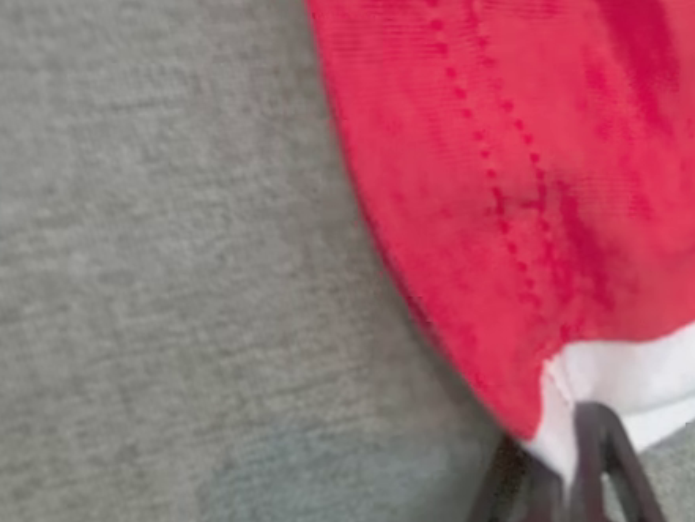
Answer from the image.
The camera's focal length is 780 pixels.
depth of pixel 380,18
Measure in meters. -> About 0.092 meters from the camera.
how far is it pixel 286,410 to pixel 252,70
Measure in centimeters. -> That's roughly 4.1 centimeters.
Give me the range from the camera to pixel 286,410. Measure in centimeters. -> It's 10.1 centimeters away.
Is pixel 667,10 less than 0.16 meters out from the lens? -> yes
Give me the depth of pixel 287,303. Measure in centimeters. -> I'd say 10.1 centimeters.
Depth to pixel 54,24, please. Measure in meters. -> 0.099 meters or so.
